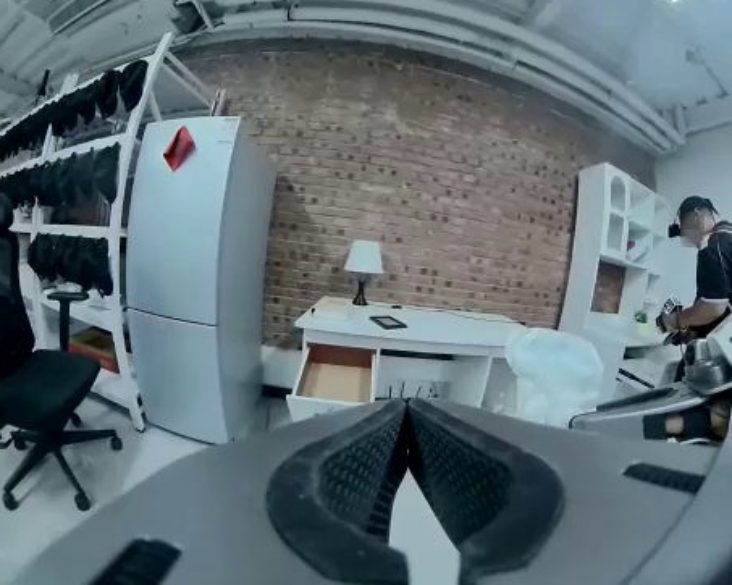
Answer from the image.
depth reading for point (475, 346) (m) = 0.99
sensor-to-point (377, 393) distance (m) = 1.54
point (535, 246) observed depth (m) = 1.47
